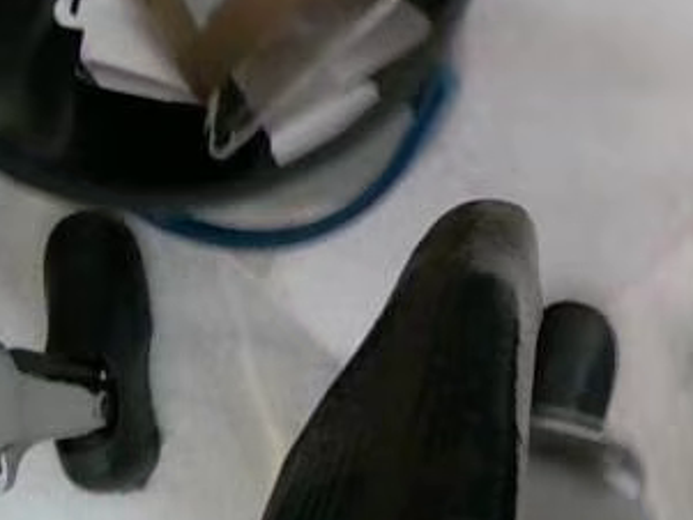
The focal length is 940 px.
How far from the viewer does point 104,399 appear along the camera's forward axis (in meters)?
0.61

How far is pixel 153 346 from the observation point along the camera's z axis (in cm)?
70.8

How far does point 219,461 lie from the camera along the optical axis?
2.308ft

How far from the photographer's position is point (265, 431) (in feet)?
2.28

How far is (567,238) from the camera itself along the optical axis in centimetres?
65.0

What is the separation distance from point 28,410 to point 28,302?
211 millimetres

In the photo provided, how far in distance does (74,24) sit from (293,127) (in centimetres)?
17.4

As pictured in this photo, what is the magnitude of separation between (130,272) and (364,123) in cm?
27.9

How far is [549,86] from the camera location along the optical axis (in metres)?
0.65

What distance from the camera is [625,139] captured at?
2.096 feet

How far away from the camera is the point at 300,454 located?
0.230ft

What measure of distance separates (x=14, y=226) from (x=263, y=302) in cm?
19.1

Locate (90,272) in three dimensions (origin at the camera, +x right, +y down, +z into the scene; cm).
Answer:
(-16.3, 0.6, 64.3)

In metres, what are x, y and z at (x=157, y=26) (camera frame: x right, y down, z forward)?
(-0.108, -0.136, 0.550)

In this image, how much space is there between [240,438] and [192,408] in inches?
1.60

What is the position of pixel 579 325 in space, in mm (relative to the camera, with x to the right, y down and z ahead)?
(155, 44, 619)

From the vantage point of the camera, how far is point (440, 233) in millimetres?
88

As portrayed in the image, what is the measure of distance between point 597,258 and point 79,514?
1.344 feet
